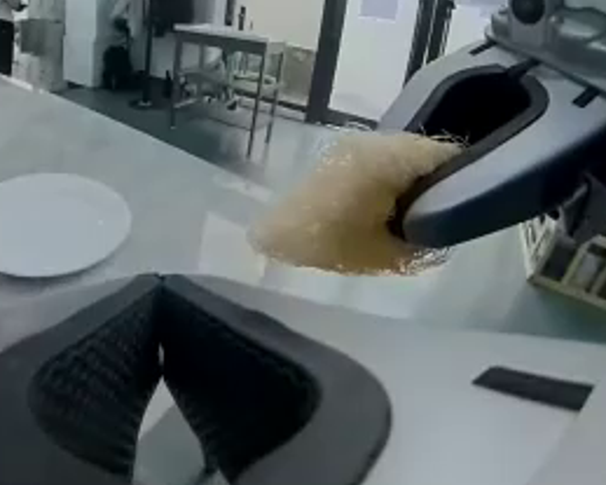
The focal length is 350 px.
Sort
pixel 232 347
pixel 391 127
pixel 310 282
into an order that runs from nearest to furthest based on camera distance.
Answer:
1. pixel 232 347
2. pixel 391 127
3. pixel 310 282

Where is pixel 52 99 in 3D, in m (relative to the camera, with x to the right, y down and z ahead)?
(-0.441, -0.236, 0.490)

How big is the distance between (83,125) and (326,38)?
8.809 feet

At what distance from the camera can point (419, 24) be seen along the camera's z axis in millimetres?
2474

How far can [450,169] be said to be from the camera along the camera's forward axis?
5.48 inches

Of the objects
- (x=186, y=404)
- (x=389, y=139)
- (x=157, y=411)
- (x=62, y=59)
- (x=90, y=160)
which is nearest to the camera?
(x=186, y=404)

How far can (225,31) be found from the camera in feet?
6.238

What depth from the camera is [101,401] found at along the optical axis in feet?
0.253

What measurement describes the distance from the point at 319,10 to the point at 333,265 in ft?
9.949

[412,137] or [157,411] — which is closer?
[412,137]

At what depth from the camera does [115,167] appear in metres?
0.372

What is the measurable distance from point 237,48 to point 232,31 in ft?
0.585

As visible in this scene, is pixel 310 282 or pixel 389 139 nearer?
pixel 389 139

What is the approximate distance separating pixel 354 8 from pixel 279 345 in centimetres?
305.6

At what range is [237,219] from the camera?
0.361 m

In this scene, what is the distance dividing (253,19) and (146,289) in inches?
126.58

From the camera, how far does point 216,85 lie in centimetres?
243.7

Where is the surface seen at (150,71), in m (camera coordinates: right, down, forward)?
(-1.239, -1.422, 2.583)

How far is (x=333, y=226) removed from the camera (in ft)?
0.439

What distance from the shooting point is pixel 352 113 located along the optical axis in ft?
9.637

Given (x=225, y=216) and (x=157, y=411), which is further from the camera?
(x=225, y=216)

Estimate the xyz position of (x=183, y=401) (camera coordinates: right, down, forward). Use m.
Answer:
(-0.032, 0.050, 0.109)

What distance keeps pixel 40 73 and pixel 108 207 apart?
12.149ft
